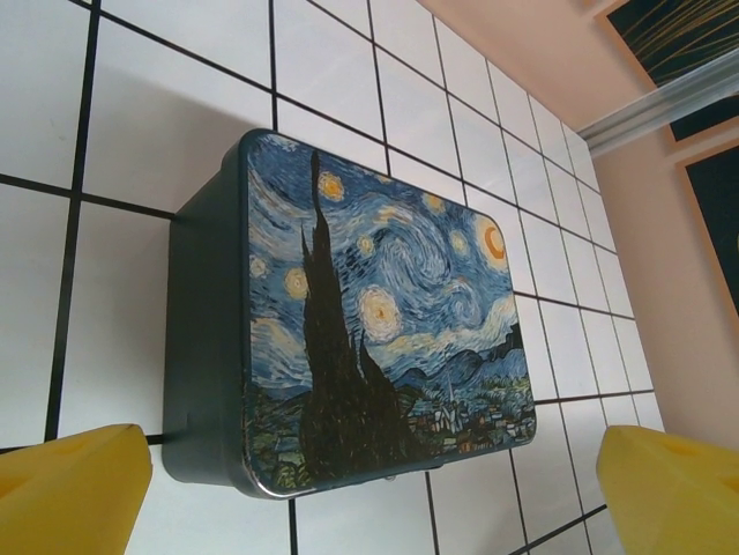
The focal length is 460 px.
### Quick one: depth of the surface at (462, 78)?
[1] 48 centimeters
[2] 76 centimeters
[1] 48 centimeters

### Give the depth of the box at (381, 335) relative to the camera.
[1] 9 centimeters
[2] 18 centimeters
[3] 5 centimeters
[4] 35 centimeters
[2] 18 centimeters

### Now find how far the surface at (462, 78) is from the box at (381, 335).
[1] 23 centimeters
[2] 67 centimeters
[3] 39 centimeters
[3] 39 centimeters

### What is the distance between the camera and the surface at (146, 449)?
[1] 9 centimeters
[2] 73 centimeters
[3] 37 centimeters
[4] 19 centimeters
[1] 9 centimeters

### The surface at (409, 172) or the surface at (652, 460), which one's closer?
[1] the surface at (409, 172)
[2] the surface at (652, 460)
[2] the surface at (652, 460)

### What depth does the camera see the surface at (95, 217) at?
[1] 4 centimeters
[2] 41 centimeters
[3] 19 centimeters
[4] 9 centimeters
[3] 19 centimeters

